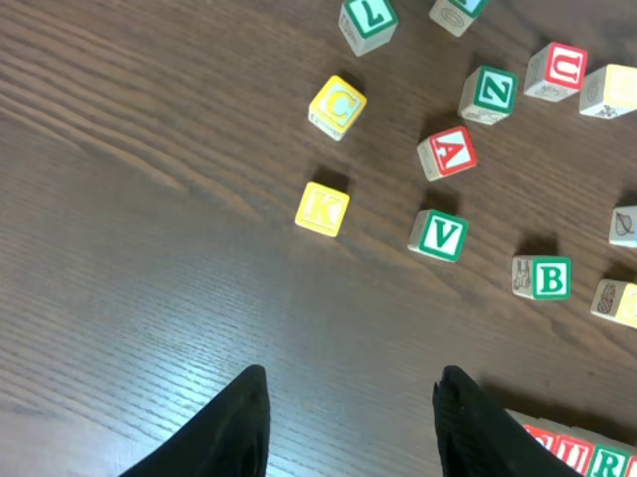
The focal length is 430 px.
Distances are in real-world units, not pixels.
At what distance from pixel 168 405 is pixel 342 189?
0.20m

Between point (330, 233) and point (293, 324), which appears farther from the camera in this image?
point (293, 324)

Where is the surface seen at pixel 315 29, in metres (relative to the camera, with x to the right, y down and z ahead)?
(-0.001, -0.156, 0.322)

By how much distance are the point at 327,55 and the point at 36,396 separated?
1.056ft

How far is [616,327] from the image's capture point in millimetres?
335

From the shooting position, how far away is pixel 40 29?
12.33 inches

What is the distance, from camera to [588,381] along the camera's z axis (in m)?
0.33

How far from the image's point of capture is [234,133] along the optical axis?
1.048ft

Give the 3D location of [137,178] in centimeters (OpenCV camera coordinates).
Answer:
(-12.8, -4.3, 31.7)

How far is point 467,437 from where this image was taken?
0.227 feet

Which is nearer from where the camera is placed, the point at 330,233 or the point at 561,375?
the point at 330,233

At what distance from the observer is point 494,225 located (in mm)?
329

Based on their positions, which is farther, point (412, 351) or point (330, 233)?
point (412, 351)

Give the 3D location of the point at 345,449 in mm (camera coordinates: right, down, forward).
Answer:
(21, 160, 326)

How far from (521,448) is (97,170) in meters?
0.33

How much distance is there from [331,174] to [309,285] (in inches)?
3.30

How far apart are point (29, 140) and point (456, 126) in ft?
1.01

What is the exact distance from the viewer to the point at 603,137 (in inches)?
13.12

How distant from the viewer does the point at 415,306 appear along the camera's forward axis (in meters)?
0.33

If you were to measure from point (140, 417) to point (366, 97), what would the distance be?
0.29m

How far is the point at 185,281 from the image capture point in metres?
0.32
